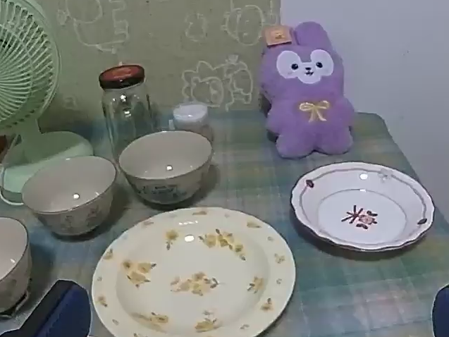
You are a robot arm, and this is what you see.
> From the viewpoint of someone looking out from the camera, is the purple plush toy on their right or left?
Right.
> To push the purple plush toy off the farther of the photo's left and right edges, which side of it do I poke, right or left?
Right.
